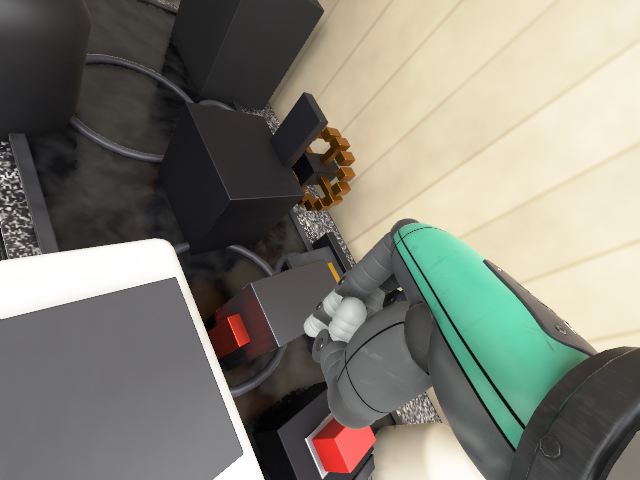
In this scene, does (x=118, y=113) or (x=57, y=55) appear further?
(x=118, y=113)

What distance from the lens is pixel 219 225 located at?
1.497 feet

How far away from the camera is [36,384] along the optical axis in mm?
204

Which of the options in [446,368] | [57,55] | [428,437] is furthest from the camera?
[428,437]

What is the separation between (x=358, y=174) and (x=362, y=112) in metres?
0.152

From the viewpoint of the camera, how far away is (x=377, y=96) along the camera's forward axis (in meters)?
0.695

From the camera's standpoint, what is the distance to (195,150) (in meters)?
0.442

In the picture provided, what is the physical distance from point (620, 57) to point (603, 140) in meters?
0.118

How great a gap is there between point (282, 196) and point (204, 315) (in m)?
0.234

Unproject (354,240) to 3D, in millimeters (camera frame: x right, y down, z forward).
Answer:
(96, 1, 807)

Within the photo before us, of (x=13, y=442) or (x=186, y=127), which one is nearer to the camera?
(x=13, y=442)

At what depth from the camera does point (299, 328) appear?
38.6cm

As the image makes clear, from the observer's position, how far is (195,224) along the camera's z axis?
18.93 inches

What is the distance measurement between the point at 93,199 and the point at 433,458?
0.673 meters

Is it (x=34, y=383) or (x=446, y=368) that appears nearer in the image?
(x=446, y=368)

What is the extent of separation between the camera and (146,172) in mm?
537

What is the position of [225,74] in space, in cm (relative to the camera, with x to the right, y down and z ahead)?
(-23.2, -40.6, 71.1)

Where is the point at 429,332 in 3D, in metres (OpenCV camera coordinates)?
(0.033, 0.028, 0.088)

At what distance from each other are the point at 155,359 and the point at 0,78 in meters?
0.407

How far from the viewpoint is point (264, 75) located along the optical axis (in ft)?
2.519

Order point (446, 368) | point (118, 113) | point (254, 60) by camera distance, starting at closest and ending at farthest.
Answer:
point (446, 368) → point (118, 113) → point (254, 60)

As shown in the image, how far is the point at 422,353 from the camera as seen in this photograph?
0.089m

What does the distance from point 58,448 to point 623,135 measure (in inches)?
29.55
